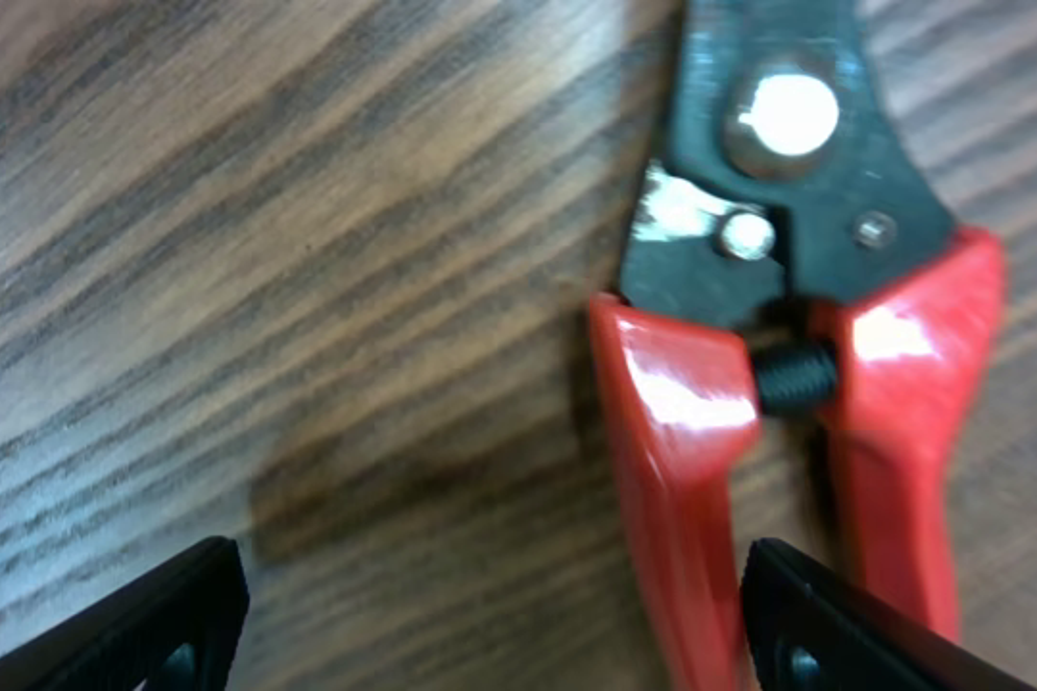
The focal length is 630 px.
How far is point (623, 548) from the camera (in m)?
0.107
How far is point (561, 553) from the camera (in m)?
0.107
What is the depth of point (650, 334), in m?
0.081
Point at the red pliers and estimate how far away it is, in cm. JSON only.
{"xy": [794, 214], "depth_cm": 7.6}
